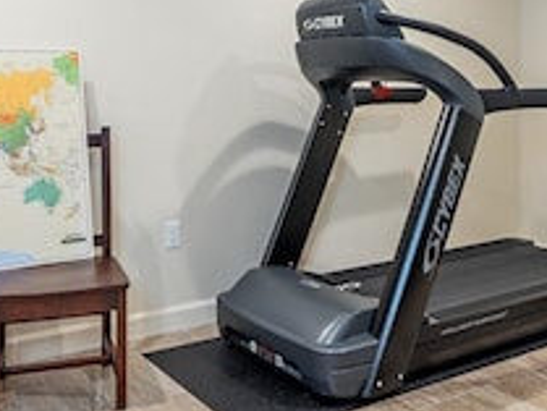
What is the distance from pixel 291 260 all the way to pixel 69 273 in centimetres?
107

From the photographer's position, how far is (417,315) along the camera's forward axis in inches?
114

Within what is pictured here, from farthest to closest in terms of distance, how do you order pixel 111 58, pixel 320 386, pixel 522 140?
pixel 522 140
pixel 111 58
pixel 320 386

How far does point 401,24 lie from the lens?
2.84m

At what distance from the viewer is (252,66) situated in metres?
3.71

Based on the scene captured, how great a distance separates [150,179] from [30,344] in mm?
865

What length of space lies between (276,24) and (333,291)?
1436 mm

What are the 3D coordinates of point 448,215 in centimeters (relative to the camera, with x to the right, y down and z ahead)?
(67, 3, 291)

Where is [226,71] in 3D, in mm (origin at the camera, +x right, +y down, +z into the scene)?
(-231, -659, 3625)

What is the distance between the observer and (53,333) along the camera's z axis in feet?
10.8

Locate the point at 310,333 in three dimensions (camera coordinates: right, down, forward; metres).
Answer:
(0.14, 0.46, 2.85)

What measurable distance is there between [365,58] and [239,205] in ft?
3.75

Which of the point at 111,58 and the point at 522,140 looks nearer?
the point at 111,58

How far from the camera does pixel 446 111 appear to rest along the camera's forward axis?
9.52 ft

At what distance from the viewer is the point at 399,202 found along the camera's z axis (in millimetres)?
4326

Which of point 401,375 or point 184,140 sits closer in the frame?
point 401,375

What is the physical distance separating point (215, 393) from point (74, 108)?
4.20 ft

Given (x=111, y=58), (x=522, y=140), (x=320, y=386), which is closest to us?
(x=320, y=386)

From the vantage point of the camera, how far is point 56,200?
3066 mm

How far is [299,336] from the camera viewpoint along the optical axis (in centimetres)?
287

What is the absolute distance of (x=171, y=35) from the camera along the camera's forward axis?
3433 millimetres

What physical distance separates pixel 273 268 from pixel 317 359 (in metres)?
0.69
